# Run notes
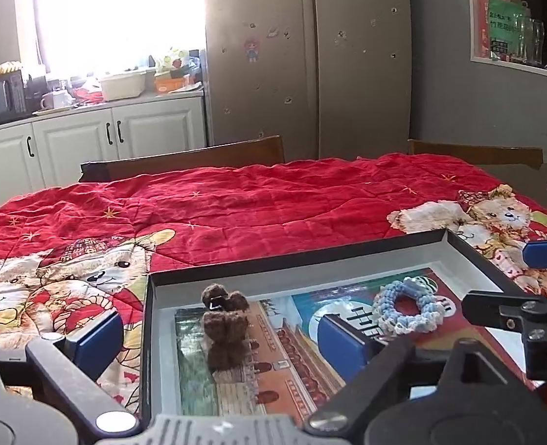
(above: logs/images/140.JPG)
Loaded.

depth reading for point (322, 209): 51 centimeters
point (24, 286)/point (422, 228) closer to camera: point (24, 286)
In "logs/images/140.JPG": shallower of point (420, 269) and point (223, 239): point (420, 269)
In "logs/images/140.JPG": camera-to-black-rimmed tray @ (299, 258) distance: 34 centimeters
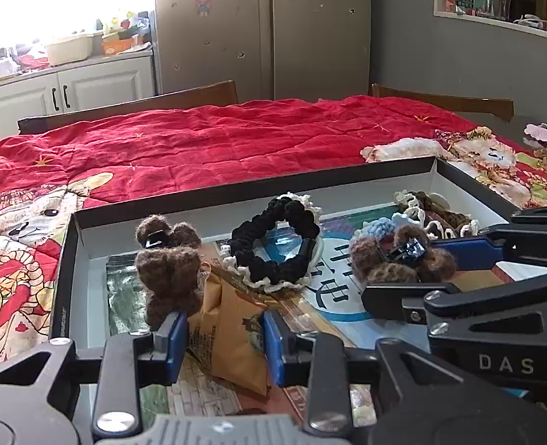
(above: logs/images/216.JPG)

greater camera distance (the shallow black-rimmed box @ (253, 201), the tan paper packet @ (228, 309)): the shallow black-rimmed box
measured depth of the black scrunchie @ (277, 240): 25 centimeters
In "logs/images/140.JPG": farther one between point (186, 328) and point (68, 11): point (68, 11)
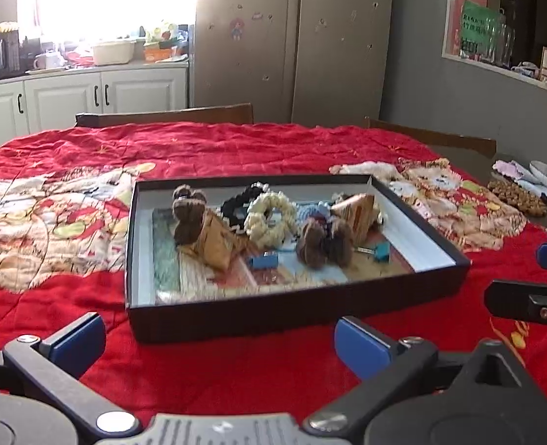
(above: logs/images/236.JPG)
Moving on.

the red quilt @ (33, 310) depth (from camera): 26 centimeters
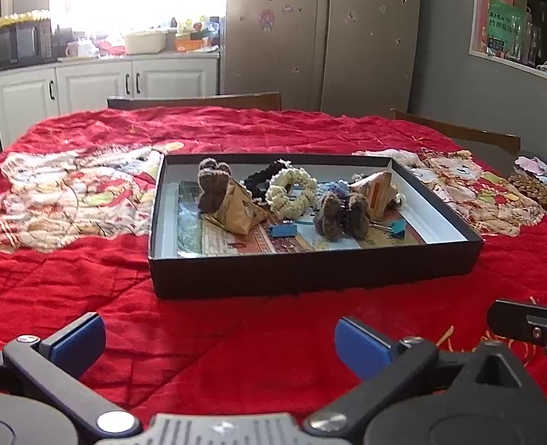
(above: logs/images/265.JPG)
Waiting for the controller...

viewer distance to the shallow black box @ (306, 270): 29 centimeters
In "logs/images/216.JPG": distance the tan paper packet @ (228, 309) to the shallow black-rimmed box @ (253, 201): 13 centimeters
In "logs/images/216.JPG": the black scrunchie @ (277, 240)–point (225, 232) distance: 4 centimeters
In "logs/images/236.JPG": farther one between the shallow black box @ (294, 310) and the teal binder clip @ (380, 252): the teal binder clip
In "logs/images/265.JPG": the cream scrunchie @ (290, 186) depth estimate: 41 centimeters
